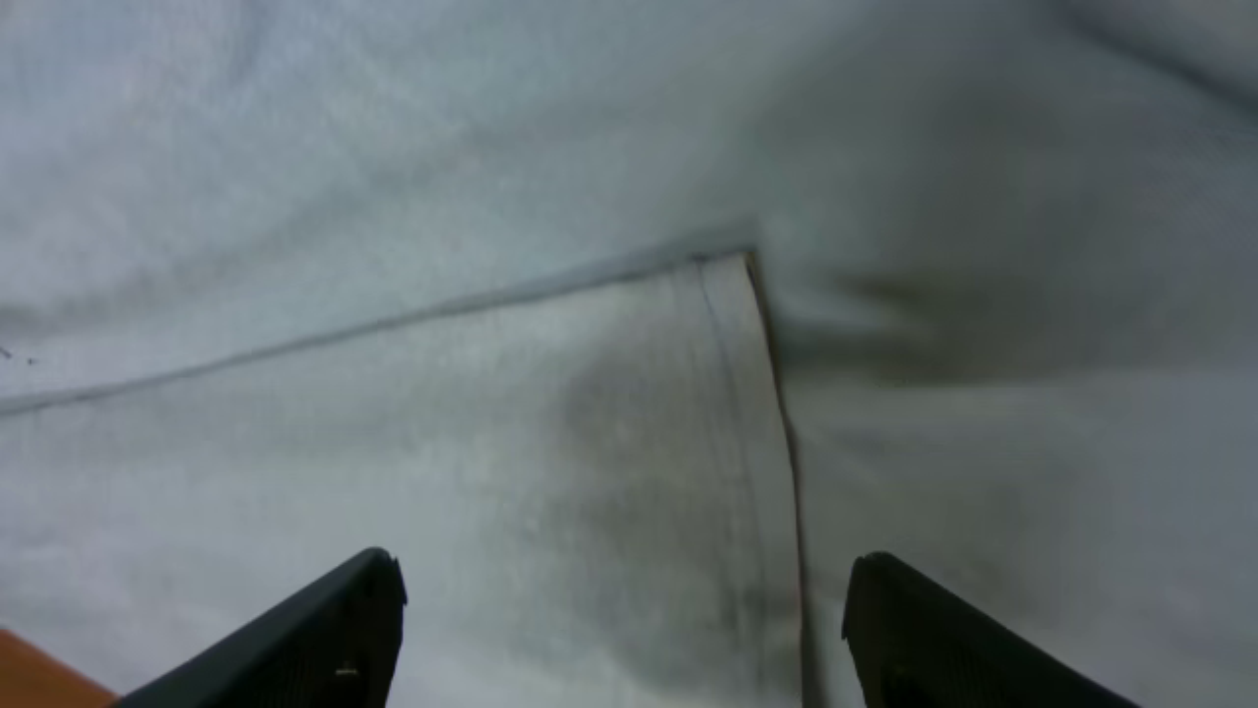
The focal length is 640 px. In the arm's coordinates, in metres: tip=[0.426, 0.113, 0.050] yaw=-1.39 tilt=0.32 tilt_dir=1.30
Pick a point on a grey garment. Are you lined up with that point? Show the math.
Grey garment: pixel (535, 443)
Spot straight below the gripper: (694, 436)
Error right in the picture ≈ -0.040 m
Error up in the picture ≈ -0.007 m
Picture right, in the arm's axes = (cos(yaw), sin(yaw)) = (cos(-1.39), sin(-1.39)) = (0.180, -0.984)
Picture up, in the arm's axes = (-sin(yaw), cos(yaw)) = (0.984, 0.180)
Move = error right × picture right + error up × picture up = -0.040 × (0.180, -0.984) + (-0.007) × (0.984, 0.180) = (-0.014, 0.038) m
New position = tip + move = (0.426, 0.113) + (-0.014, 0.038) = (0.412, 0.151) m
Length of the move = √((-0.014)² + 0.038²) = 0.040 m
Lined up (within 0.02 m)? 0.040 ≥ 0.02, so no
